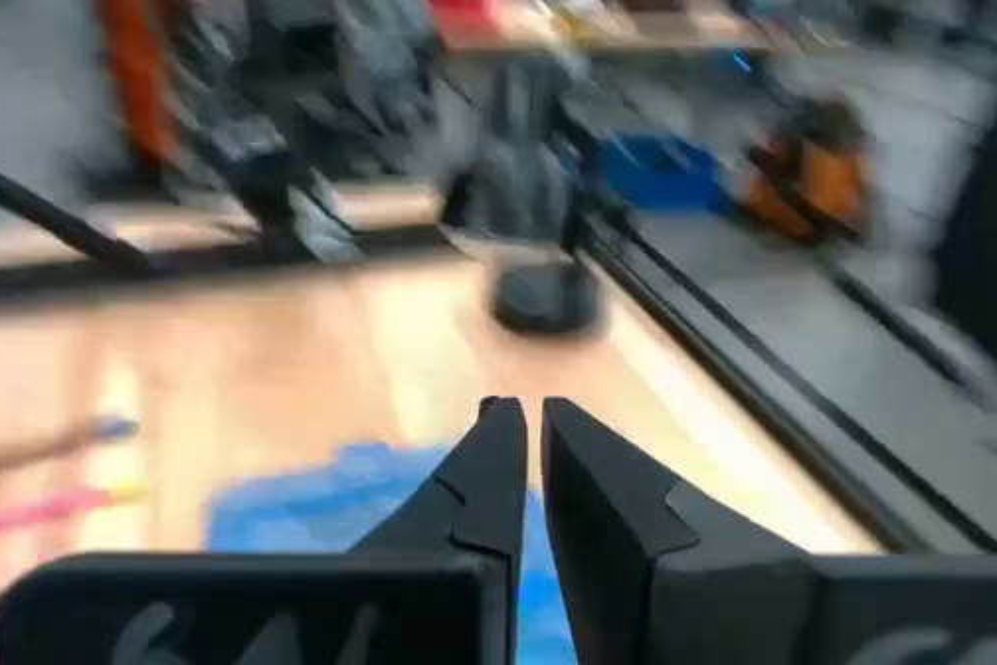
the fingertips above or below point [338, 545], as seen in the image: above
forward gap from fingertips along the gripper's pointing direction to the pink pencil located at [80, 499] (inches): 10.5
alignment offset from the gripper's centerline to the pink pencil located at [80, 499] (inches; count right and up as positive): -10.9, -8.6
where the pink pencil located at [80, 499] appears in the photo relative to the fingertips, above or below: below
